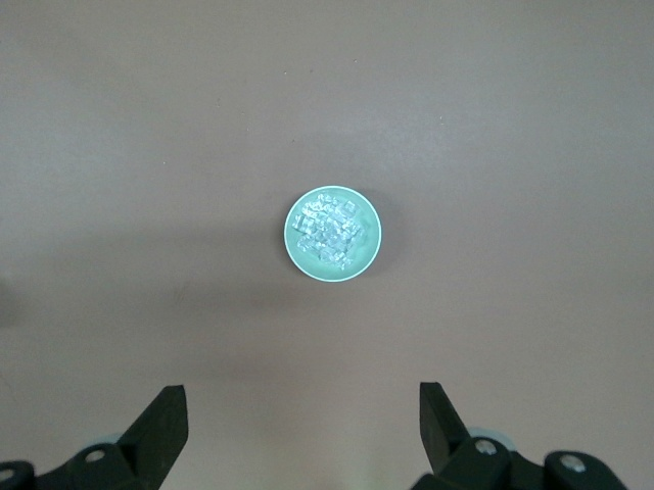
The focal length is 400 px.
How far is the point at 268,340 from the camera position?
2.076ft

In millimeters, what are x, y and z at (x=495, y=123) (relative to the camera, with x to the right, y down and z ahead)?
(240, -179, 570)

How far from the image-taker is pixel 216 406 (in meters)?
0.654

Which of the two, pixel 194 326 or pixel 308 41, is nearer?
pixel 308 41

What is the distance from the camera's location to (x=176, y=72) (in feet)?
1.860

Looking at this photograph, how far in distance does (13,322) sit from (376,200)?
0.615 metres

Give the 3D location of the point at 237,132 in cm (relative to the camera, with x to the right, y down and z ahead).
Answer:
(-13.5, -16.8, 57.9)

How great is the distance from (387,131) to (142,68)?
1.201 feet

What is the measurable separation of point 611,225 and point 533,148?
0.556 ft

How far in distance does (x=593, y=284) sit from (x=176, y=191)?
65.6cm

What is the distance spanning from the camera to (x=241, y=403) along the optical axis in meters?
0.653

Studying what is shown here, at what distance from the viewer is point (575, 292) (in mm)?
610

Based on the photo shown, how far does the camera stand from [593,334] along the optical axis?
2.038 ft

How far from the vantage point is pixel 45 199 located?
0.601 m

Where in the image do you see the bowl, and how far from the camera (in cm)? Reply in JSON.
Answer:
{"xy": [332, 235], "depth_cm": 57.4}

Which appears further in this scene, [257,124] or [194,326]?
[194,326]

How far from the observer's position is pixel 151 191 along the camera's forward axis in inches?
23.49

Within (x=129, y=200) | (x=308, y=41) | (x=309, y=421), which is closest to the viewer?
(x=308, y=41)
